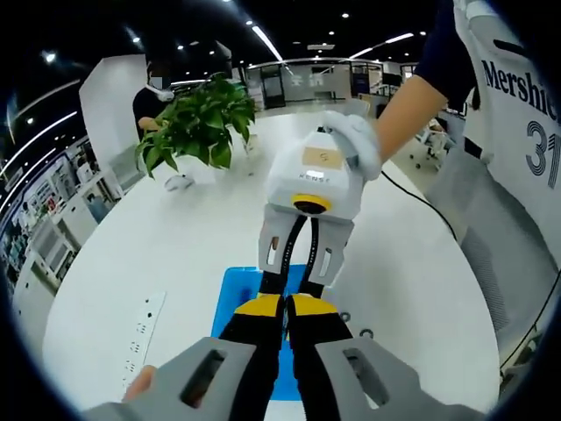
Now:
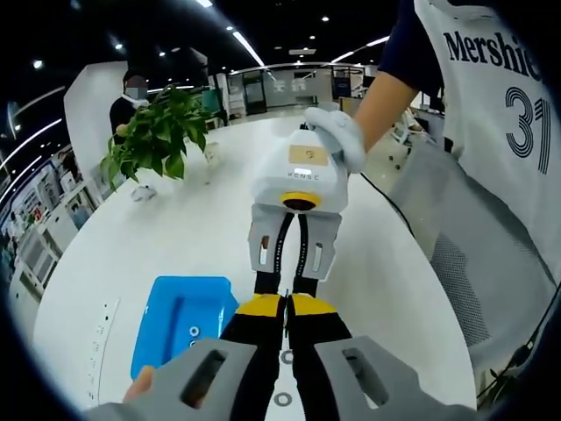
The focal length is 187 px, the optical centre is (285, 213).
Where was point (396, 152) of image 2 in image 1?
[417, 151]
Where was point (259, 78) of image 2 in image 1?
[276, 72]
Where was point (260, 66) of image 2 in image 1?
[278, 60]
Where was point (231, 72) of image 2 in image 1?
[249, 66]
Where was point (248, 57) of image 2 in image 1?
[267, 51]
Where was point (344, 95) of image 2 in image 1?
[362, 91]
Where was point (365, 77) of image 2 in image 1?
[384, 74]
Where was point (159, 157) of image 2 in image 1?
[204, 145]
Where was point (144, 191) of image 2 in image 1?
[179, 180]
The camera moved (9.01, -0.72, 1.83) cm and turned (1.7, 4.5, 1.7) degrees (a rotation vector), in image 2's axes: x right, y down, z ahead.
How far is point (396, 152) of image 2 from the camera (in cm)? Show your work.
Match in image 1: (417, 151)
Lens distortion: too large to triangulate
Depth by eye ~ 277.1 cm
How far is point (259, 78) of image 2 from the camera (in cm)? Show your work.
Match in image 1: (276, 72)
Lens distortion: too large to triangulate
Depth by eye ~ 517.1 cm
